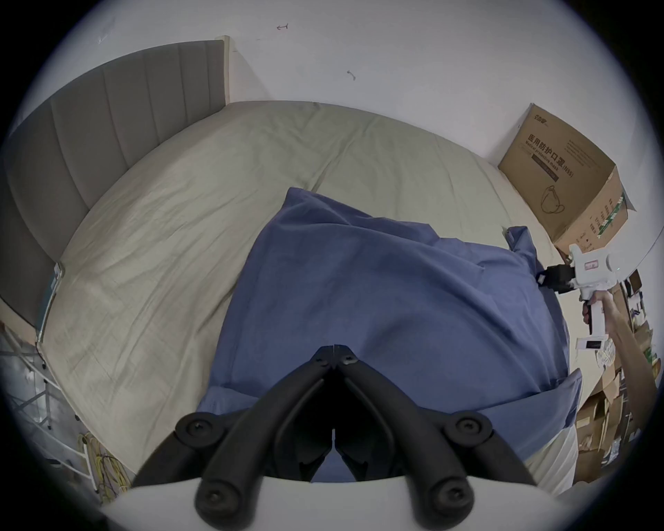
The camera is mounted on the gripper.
1. closer to camera: pixel (245, 345) or pixel (168, 189)?
pixel (245, 345)
2. Work out how far pixel (285, 223) is from the camera's viewpoint. Roughly is fine.
approx. 9 in
3. Which is at less depth: pixel (239, 160) or pixel (265, 131)?
pixel (239, 160)
4. How far into the scene is pixel (356, 332), counting from the camera? Roughly is fine.
approx. 7 in
5. I'd like the distance from the camera to pixel (220, 260). Roughly is fine.
approx. 8 in
